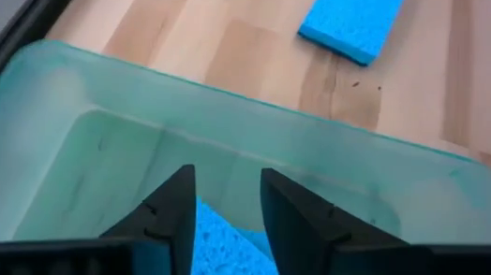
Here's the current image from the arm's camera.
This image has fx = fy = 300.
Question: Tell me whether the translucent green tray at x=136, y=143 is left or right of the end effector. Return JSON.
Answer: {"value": "left"}

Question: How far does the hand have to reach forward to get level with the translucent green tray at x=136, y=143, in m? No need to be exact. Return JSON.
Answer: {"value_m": 0.10}

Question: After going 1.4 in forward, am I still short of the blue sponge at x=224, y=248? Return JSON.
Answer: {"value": true}

